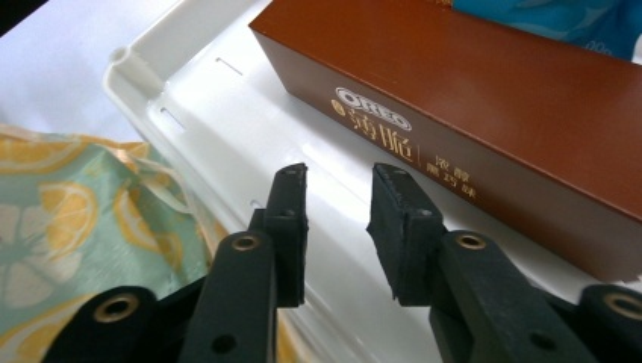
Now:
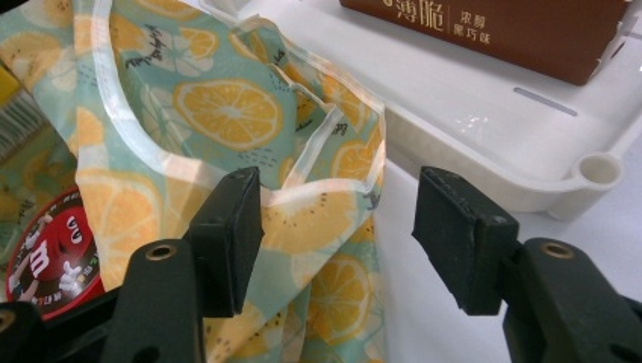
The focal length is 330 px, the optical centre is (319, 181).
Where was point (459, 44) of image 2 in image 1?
[435, 180]
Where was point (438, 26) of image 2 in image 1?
[406, 155]
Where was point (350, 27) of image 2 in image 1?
[298, 128]
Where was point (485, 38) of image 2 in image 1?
[469, 191]
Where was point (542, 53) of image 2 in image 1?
[546, 234]
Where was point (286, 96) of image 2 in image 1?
hidden
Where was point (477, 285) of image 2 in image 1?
on the gripper
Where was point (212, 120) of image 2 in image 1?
out of view
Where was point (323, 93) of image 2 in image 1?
hidden
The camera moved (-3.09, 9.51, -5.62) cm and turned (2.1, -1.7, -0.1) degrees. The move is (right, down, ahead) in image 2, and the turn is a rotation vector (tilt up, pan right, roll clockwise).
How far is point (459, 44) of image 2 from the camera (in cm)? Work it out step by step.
Match in image 1: (435, 180)
Lens distortion: small
Without the rotation = (435, 180) rotated by (-2.1, 1.7, 0.1) degrees = (446, 192)
Shift in y = 192 - 44 = 148 px
Pixels from centre = 192 - 181 = 11 px
Depth = (focal length * move down - pixels from centre * move ahead) / shift = (330 * 9.51 - 11 * (-5.62)) / 148 = (3138.3 - (-61.82)) / 148 = 3200.12 / 148 = 21.6 cm
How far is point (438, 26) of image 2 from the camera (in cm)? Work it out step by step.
Match in image 1: (406, 155)
Lens distortion: small
Without the rotation = (406, 155) rotated by (-2.1, 1.7, 0.1) degrees = (416, 167)
Shift in y = 167 - 26 = 141 px
Pixels from centre = 167 - 181 = -14 px
Depth = (focal length * move down - pixels from centre * move ahead) / shift = (330 * 9.51 - (-14) * (-5.62)) / 141 = (3138.3 - 78.68) / 141 = 3059.62 / 141 = 21.7 cm
